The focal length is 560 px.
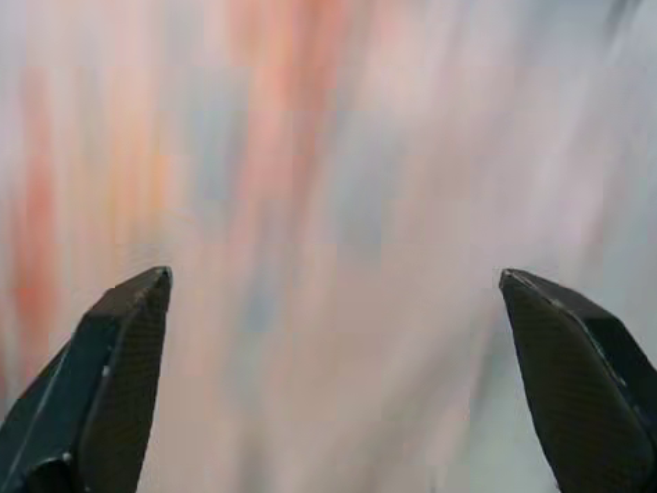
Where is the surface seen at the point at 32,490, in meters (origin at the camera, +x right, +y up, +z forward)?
(-0.034, -0.028, 0.063)

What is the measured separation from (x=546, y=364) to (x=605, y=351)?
15mm

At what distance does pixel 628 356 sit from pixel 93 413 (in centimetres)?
7.3

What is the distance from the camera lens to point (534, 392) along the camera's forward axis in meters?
0.103

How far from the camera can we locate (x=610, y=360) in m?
0.082

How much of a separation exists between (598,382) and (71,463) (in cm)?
7.0

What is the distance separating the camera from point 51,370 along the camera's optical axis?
0.250ft

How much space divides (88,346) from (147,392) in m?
0.018

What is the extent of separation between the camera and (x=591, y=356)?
8.4cm

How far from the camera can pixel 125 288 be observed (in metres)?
0.098

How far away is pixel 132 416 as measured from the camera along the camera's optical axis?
0.084m

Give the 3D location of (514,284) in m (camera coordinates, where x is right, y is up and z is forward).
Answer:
(0.035, -0.007, 0.109)

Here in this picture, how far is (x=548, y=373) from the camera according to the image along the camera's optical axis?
0.097 metres

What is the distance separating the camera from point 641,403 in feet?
0.250
